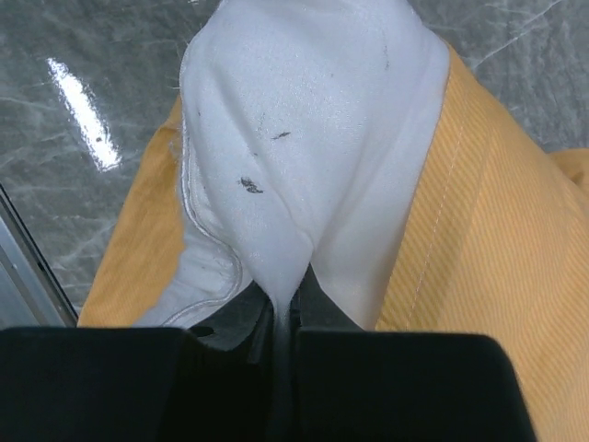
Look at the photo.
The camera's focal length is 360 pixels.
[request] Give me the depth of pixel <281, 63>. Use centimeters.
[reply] 12.9 cm
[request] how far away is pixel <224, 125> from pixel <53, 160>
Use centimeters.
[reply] 25.0 cm
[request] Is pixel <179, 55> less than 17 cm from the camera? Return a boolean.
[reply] False
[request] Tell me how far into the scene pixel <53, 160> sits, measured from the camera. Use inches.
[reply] 11.7 in
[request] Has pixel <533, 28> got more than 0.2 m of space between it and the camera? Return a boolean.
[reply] True
